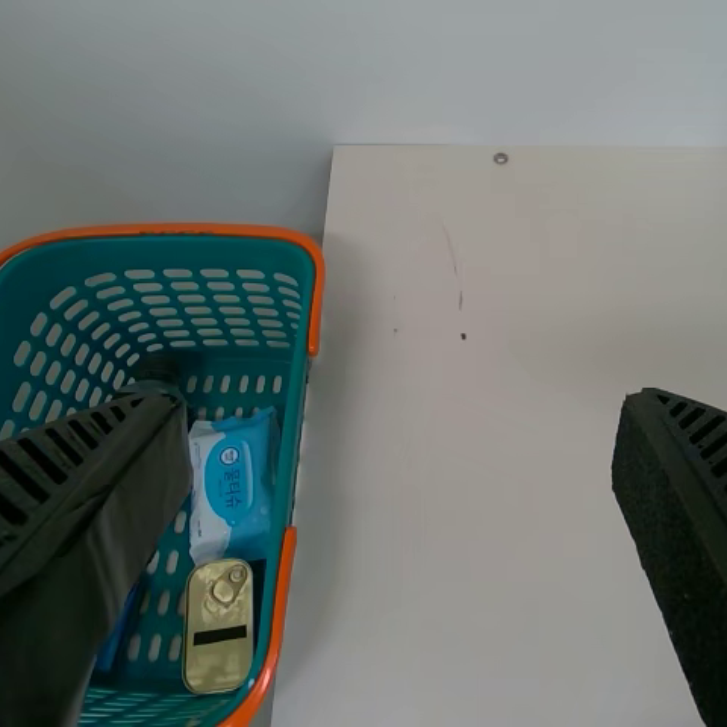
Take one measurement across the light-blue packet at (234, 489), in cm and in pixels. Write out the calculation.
Physical size ≈ 13.0 cm
Edge pixels: (234, 418), (234, 556)
Apparent size = 556 - 418 = 138 px
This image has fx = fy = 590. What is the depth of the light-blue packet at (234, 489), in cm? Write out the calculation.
Depth = focal length × physical size / apparent size = 590 × 13.0 / 138 = 55.6 cm
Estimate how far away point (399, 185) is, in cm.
57.8
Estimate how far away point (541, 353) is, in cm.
49.5
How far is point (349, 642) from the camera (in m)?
0.39
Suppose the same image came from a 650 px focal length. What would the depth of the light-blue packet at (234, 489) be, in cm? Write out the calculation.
Depth = focal length × physical size / apparent size = 650 × 13.0 / 138 = 61.2 cm
